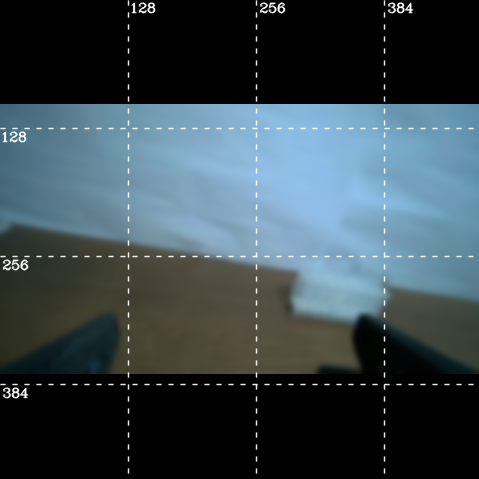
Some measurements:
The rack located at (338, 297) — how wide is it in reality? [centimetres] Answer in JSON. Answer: {"estimate_cm": 10.4}
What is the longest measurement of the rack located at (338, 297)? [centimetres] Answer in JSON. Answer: {"estimate_cm": 19.5}
